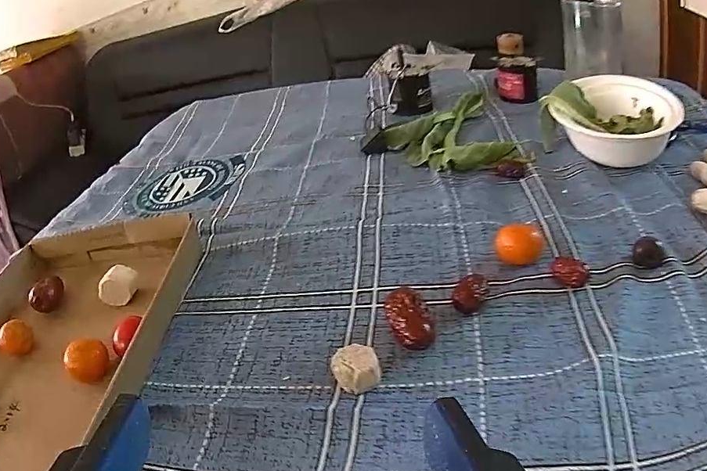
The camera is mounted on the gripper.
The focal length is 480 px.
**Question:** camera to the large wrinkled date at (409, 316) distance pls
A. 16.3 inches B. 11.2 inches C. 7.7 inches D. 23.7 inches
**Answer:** B. 11.2 inches

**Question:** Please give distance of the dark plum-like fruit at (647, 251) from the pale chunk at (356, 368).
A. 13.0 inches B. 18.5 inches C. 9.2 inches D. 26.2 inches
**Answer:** C. 9.2 inches

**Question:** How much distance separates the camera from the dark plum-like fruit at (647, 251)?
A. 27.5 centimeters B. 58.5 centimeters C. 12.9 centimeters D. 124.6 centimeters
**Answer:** A. 27.5 centimeters

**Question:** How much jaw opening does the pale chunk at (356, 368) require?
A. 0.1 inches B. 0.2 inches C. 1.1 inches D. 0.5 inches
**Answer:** C. 1.1 inches

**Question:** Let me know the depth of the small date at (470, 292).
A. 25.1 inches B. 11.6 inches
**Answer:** B. 11.6 inches

